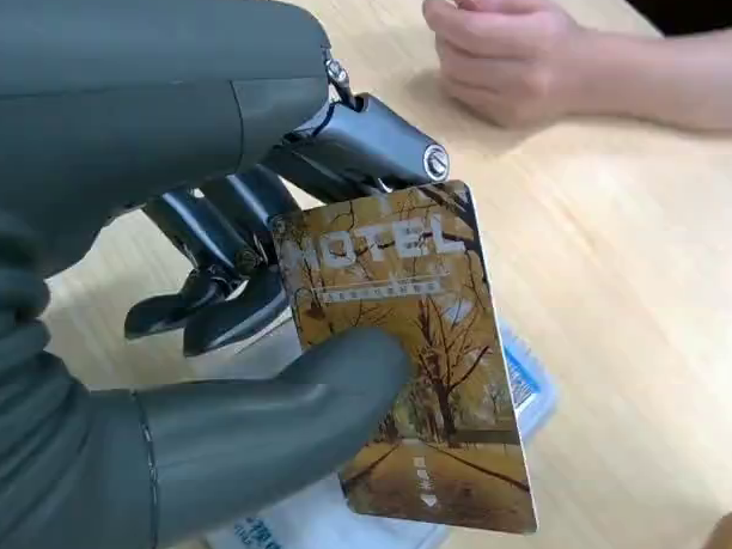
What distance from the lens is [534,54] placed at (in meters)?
0.27

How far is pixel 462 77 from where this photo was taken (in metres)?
0.28

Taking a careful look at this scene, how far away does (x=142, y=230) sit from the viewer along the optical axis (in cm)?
21.8

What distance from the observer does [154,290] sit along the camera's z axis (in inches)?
8.10

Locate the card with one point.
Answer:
[450,377]

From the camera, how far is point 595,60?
29.0cm

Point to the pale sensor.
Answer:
(309, 525)

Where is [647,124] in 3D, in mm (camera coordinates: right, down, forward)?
(198, -105, 351)

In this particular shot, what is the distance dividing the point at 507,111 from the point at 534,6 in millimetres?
57

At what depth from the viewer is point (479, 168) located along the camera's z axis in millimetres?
278

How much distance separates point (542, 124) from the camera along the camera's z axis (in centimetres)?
31.4

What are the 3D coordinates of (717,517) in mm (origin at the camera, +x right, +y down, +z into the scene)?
(146, 101, 205)

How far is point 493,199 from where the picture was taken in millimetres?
269
